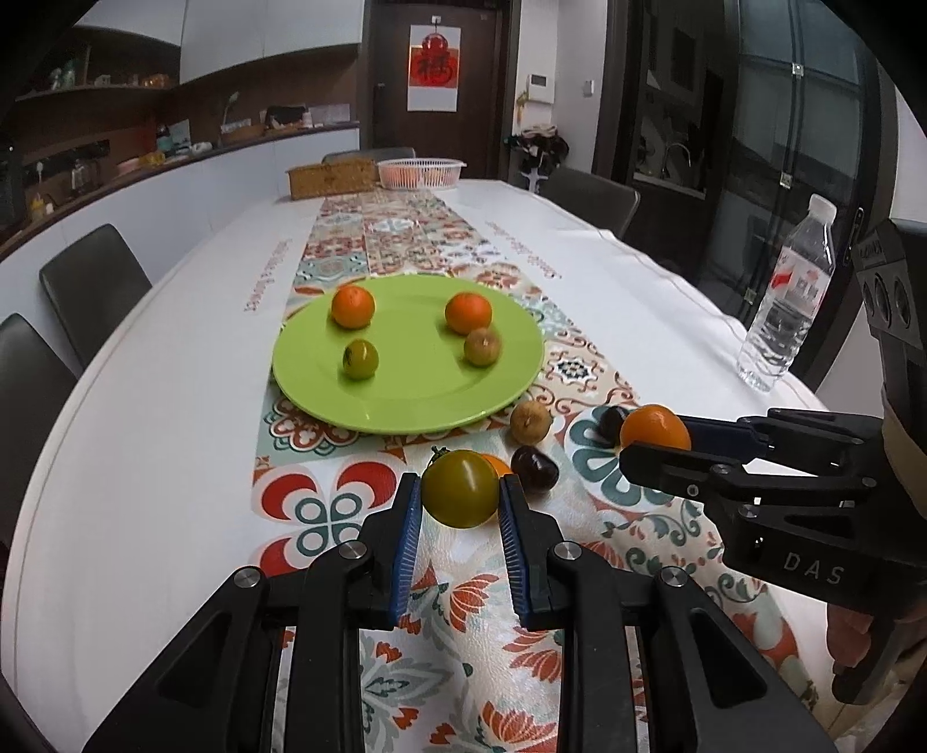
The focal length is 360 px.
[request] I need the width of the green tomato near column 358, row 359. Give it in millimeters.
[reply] ~26 mm
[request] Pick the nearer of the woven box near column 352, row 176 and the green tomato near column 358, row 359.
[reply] The green tomato
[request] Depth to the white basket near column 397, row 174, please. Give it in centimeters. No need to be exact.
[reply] ~86 cm
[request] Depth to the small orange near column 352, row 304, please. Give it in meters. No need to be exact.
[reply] ~0.29 m
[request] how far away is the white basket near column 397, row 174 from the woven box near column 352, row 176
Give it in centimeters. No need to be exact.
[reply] ~13 cm
